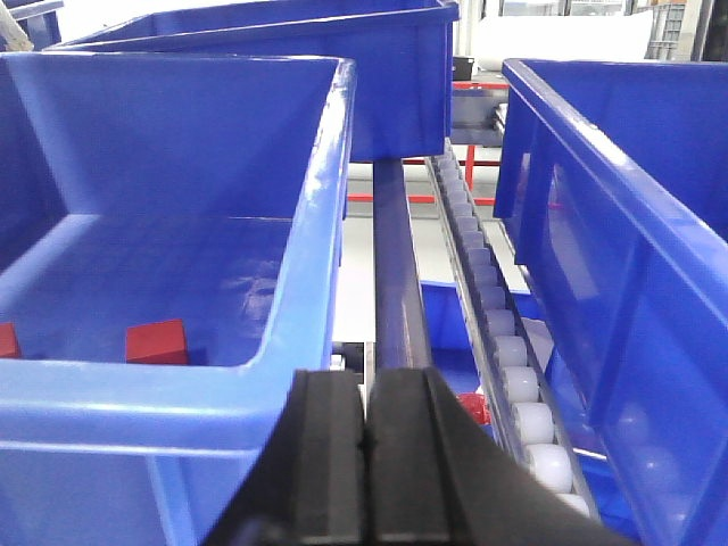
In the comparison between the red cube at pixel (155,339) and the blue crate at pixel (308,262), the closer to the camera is the blue crate.
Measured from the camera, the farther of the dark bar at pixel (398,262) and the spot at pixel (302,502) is the dark bar at pixel (398,262).
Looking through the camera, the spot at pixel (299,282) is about 18.9cm away.
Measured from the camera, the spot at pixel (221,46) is 61.9cm away.
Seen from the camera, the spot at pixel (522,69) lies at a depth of 49.0cm.
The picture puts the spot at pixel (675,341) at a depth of 27.5cm.
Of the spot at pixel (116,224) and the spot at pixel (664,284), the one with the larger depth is the spot at pixel (116,224).
